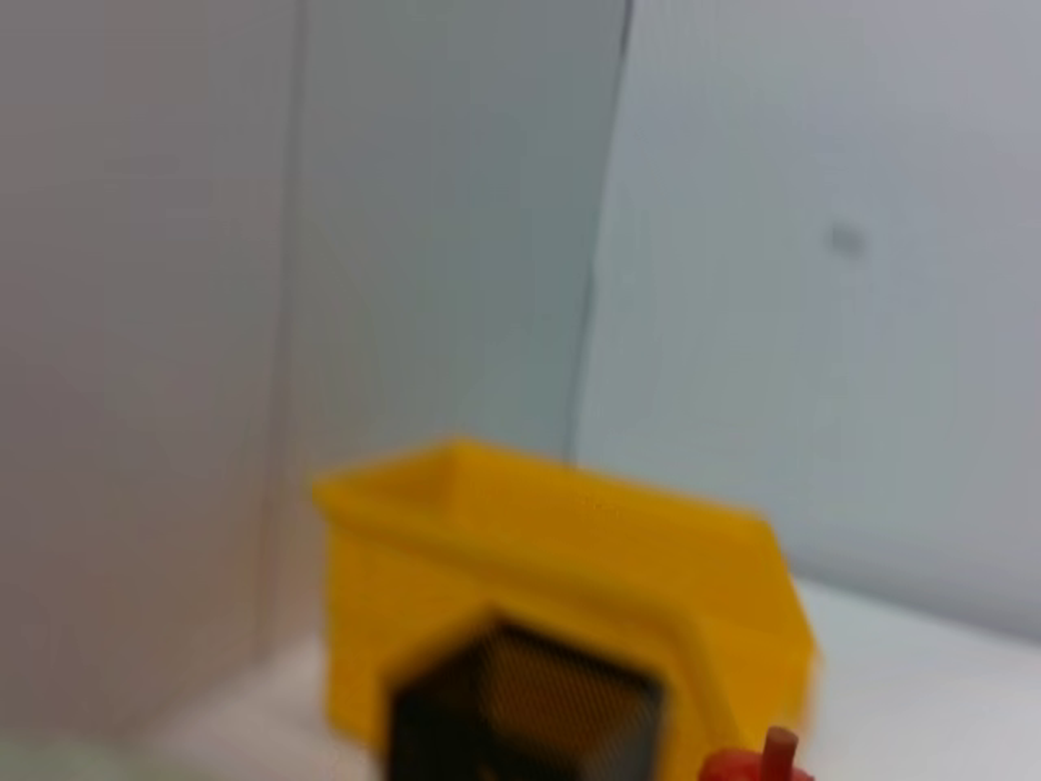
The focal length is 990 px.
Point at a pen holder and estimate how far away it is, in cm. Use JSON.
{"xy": [522, 706], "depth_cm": 36.6}
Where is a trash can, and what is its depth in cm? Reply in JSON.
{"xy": [553, 601], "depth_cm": 41.1}
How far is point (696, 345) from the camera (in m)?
0.83
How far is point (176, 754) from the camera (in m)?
0.45
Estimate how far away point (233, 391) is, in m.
0.47
